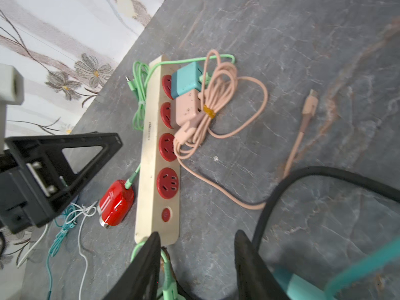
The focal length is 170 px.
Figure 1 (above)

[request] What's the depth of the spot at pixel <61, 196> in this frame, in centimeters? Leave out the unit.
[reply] 12.9
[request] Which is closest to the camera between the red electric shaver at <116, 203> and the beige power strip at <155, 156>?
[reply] beige power strip
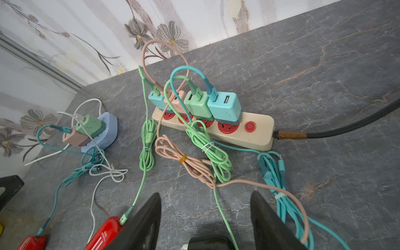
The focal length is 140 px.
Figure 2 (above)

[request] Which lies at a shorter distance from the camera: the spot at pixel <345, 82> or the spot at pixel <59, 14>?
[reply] spot at pixel <345, 82>
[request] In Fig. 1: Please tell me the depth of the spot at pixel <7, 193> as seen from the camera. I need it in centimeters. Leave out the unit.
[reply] 11.5
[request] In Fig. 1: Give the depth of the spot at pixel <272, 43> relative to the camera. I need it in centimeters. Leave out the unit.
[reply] 19.4
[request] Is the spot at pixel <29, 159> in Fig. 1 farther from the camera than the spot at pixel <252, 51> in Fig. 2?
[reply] no
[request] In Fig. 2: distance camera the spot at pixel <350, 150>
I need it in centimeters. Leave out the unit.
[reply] 17.5
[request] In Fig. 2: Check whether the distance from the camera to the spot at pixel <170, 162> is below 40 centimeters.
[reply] yes
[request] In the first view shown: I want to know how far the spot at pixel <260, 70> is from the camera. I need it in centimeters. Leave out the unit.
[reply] 19.6
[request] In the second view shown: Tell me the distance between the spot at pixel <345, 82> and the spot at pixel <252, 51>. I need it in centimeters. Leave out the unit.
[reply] 17.7
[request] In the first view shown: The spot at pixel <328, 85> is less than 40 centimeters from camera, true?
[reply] yes
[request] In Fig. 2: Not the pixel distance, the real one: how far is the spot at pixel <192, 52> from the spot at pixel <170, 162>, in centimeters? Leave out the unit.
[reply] 30.0
